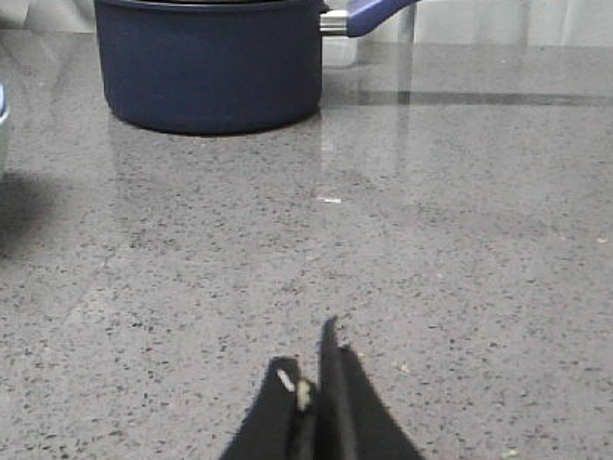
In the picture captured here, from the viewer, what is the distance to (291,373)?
0.106 m

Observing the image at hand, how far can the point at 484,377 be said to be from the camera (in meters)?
0.249

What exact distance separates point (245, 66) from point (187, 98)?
0.042 meters

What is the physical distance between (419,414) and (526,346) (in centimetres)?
5.7

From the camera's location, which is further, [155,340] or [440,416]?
[155,340]

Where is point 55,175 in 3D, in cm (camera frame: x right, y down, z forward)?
(-14.1, -3.0, 40.9)

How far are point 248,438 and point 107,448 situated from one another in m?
0.147

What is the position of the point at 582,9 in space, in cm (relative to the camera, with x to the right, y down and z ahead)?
(25.8, -20.6, 67.8)

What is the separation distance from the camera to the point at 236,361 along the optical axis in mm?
257

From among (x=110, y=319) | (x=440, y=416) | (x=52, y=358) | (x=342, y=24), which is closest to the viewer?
(x=440, y=416)

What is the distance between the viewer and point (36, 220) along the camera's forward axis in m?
0.359

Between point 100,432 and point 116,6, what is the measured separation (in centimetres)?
30.1

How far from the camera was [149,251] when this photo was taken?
33.0 centimetres

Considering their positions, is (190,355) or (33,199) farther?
(33,199)

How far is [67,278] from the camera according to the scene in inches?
12.16

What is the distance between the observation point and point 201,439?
22.3 centimetres

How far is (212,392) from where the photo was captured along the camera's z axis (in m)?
0.243

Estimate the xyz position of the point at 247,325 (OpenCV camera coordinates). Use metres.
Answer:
(-0.023, 0.036, 0.277)

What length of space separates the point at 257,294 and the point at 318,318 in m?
0.030

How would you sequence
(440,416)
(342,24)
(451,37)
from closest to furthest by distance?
(440,416), (342,24), (451,37)

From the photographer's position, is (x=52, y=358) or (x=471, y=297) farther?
(x=471, y=297)

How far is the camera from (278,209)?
368mm

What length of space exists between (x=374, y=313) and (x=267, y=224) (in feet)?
0.296
